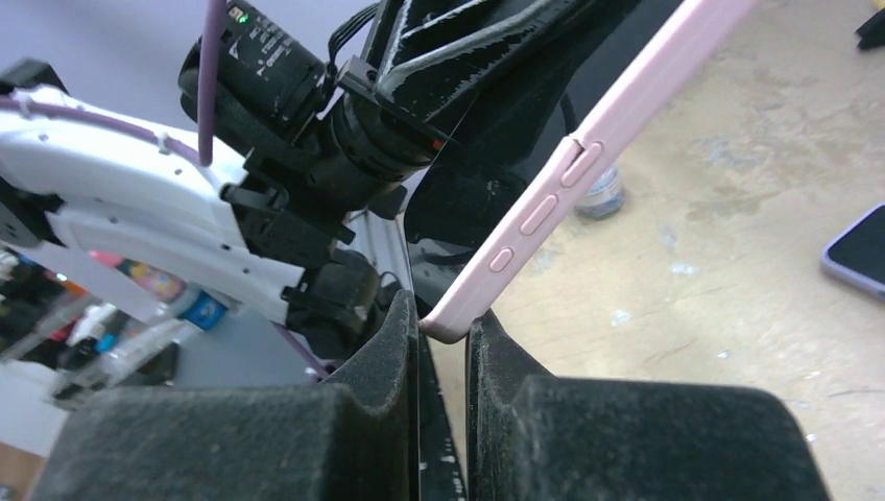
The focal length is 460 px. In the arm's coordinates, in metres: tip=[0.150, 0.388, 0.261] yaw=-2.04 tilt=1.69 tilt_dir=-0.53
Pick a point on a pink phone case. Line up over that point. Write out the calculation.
Pink phone case: at (687, 41)
Spot straight below the gripper: below the picture
Gap right in the picture ~ 0.081 m
Gap up in the picture ~ -0.011 m, after correcting for the viewing angle (in raw pixels, the point is above the landing spot)
Picture right, in the arm's axes = (cos(yaw), sin(yaw)) = (cos(-2.04), sin(-2.04)) = (-0.452, -0.892)
Picture up, in the arm's axes = (-sin(yaw), cos(yaw)) = (0.892, -0.452)
Move = gap right * picture right + gap up * picture up = 0.081 * (-0.452, -0.892) + (-0.011) * (0.892, -0.452) = (-0.046, -0.067) m
Target = tip + move = (0.150, 0.388) + (-0.046, -0.067) = (0.104, 0.321) m
Distance to move = sqrt((-0.046)**2 + (-0.067)**2) = 0.081 m
Lined up before the move (within 0.02 m)? 0.081 >= 0.02, so no
